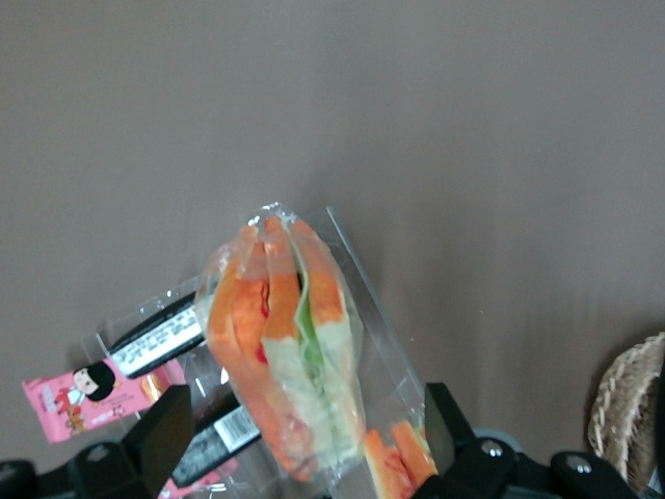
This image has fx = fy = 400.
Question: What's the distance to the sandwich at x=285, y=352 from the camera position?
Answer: 147 mm

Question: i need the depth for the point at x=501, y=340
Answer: 395 mm

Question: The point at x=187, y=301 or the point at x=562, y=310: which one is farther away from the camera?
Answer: the point at x=562, y=310

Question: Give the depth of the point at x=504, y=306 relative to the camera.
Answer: 395 mm

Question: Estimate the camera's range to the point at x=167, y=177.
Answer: 382 mm

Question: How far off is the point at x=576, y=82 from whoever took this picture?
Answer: 401 mm

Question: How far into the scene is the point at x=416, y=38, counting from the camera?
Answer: 395 mm

